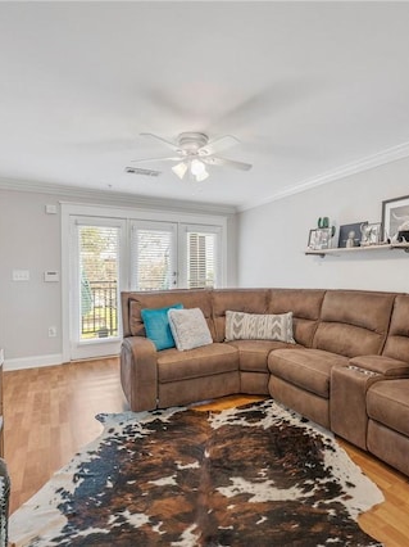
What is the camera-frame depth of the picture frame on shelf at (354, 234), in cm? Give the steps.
Edge pixels: (337, 246), (367, 222)
Actual size across the view ≈ 42.5 cm
Size in pixels = √((367 - 337)² + (246 - 222)²) = 38 px
Focal length ≈ 340 px
Depth = focal length × actual size / size in pixels = 340 × 42.5 / 38 = 380.3 cm
